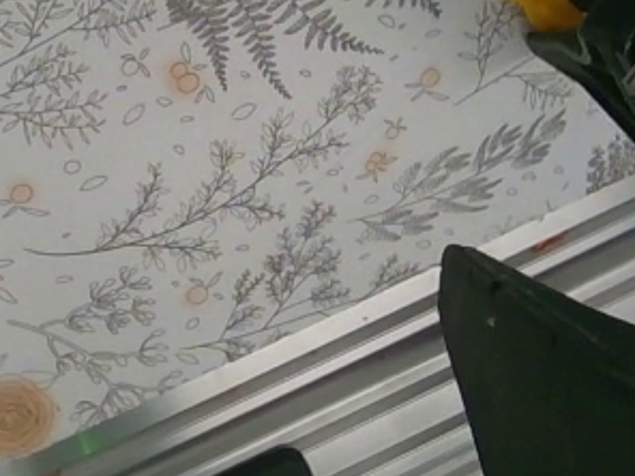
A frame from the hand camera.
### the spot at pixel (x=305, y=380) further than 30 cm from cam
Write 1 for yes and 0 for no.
1

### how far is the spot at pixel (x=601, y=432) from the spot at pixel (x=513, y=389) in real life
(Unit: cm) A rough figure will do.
2 cm.

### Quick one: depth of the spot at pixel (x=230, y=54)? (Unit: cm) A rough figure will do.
33 cm.

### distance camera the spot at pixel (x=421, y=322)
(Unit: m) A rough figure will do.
0.42 m.

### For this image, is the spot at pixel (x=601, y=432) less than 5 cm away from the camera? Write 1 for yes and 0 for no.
0

